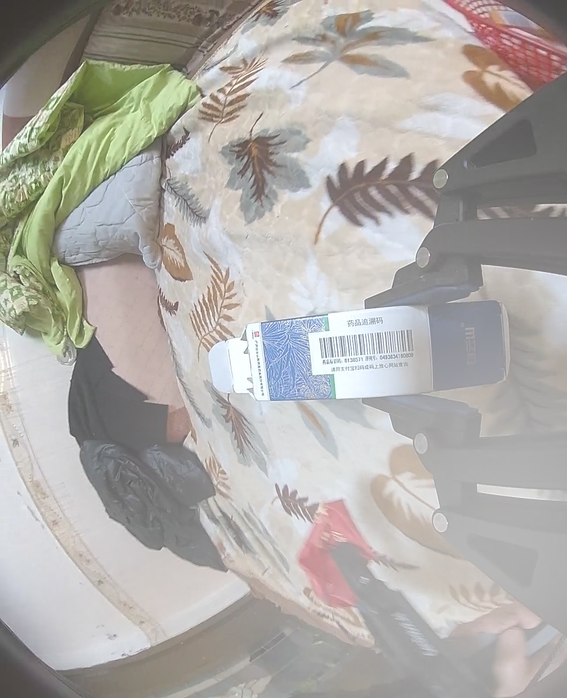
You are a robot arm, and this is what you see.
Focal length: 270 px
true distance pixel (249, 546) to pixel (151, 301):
61.9cm
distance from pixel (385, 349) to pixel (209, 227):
30.9cm
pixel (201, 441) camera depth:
54.2cm
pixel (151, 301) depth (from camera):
56.0cm
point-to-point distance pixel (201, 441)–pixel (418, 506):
47.4cm
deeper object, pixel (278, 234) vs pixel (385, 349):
pixel (278, 234)
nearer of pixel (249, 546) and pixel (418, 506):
pixel (418, 506)
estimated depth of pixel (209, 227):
31.0cm
